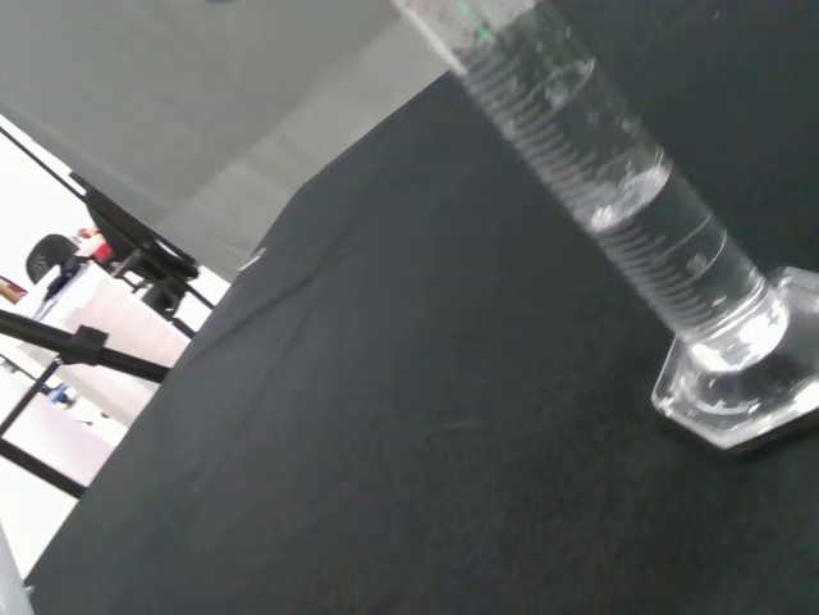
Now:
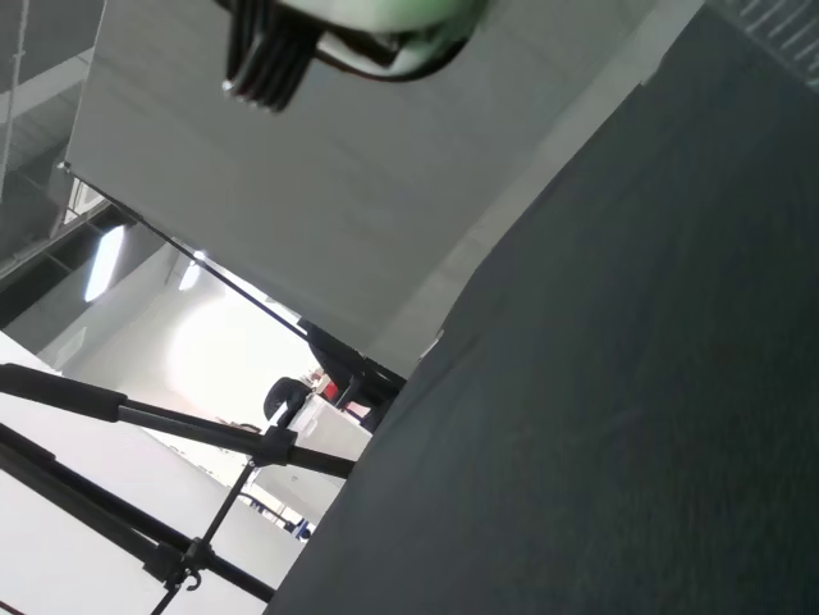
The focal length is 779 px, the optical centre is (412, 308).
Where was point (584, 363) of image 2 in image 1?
[425, 356]
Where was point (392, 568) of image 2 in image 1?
[236, 497]
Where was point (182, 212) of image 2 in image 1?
out of view
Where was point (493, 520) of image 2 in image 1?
[343, 480]
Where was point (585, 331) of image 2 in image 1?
[425, 323]
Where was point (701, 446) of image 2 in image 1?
[521, 468]
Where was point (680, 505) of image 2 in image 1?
[503, 511]
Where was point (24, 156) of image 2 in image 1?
out of view
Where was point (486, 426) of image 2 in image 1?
[329, 383]
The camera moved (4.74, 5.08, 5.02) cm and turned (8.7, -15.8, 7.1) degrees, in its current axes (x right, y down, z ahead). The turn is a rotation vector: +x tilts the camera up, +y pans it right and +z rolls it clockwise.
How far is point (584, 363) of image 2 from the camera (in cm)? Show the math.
Match in image 1: (425, 356)
Lens distortion: small
Corrected for the turn = (425, 356) rotated by (-8.7, 15.8, -7.1) degrees = (663, 466)
Disparity in y = 466 - 363 = 103 px
Pixels from centre = 466 - 308 = 158 px
Depth = (focal length × move down - pixels from centre × move ahead) / disparity = (779 × 5.08 - 158 × 5.02) / 103 = (3957.32 - 793.16) / 103 = 3164.16 / 103 = 30.7 cm
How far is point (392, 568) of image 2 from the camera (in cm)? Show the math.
Match in image 1: (236, 497)
Lens distortion: small
Corrected for the turn = (236, 497) rotated by (-8.7, 15.8, -7.1) degrees = (483, 631)
Disparity in x = 483 - 392 = 91 px
Pixels from centre = 483 - 412 = 71 px
Depth = (focal length × move right - pixels from centre × move ahead) / disparity = (779 × 4.74 - 71 × 5.02) / 91 = (3692.46 - 356.42) / 91 = 3336.04 / 91 = 36.7 cm
